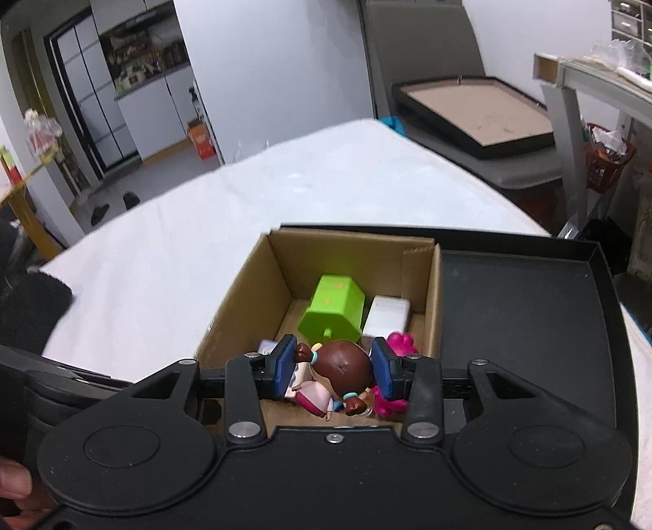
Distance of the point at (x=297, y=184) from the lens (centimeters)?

53.3cm.

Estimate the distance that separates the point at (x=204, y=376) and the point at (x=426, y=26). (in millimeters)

983mm.

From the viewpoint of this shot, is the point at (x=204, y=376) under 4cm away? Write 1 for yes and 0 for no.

0

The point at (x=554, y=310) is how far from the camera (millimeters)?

261mm.

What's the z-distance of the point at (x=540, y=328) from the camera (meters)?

0.253m.

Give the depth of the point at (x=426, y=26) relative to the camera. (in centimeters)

65.2cm.

